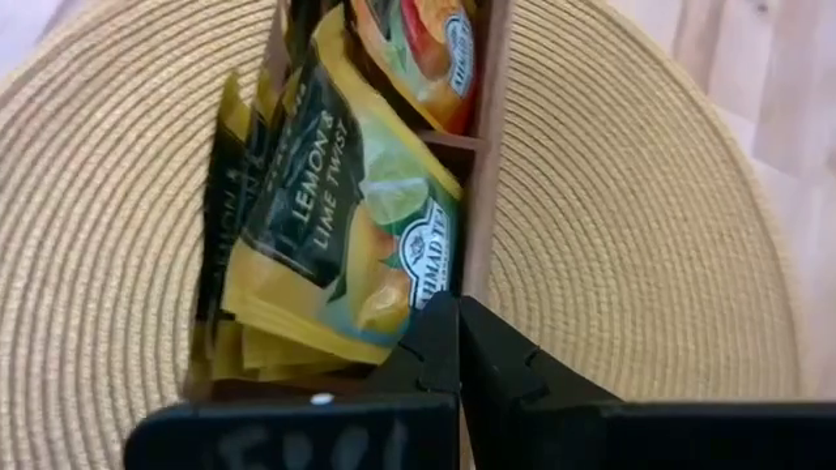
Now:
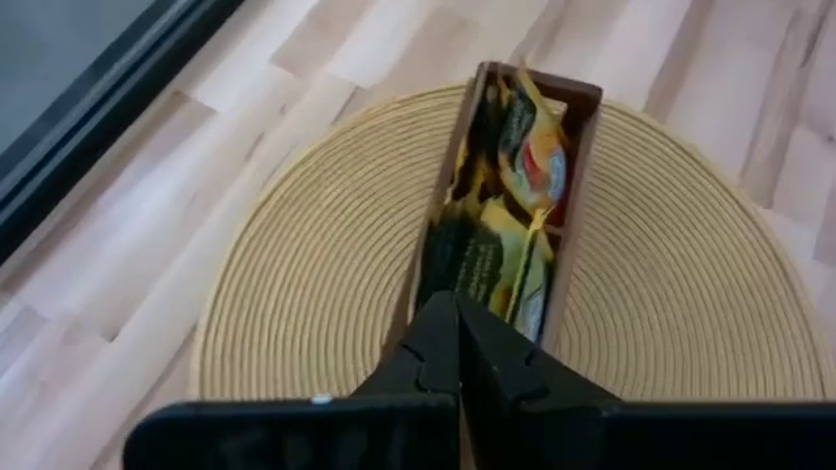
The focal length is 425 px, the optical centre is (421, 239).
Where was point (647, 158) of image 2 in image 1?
[570, 38]
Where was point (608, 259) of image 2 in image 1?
[535, 177]
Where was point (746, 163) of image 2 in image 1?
[681, 42]
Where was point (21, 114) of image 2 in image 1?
out of view
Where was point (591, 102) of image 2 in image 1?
out of view
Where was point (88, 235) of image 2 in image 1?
out of view
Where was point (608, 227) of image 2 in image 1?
[530, 134]
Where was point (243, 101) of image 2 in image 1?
out of view
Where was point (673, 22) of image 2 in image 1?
out of view
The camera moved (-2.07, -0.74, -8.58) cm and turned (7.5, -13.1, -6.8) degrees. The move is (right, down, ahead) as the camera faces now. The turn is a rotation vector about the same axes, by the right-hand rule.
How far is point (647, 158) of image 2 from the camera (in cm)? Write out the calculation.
In image 1: (570, 38)
Lens distortion: small
Corrected for the turn = (570, 38) rotated by (-7.5, 13.1, 6.8) degrees = (701, 109)
Shift in x = 701 - 647 = 54 px
Pixels from centre = 701 - 421 = 280 px
Depth = (focal length * move right - pixels from centre * move ahead) / shift = (425 * (-2.07) - 280 * (-8.58)) / 54 = (-879.75 - (-2402.4)) / 54 = 1522.65 / 54 = 28.2 cm
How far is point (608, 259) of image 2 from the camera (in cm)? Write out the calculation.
In image 1: (535, 177)
Lens distortion: small
Corrected for the turn = (535, 177) rotated by (-7.5, 13.1, 6.8) degrees = (650, 251)
Shift in x = 650 - 608 = 42 px
Pixels from centre = 650 - 421 = 229 px
Depth = (focal length * move right - pixels from centre * move ahead) / shift = (425 * (-2.07) - 229 * (-8.58)) / 42 = (-879.75 - (-1964.82)) / 42 = 1085.07 / 42 = 25.8 cm
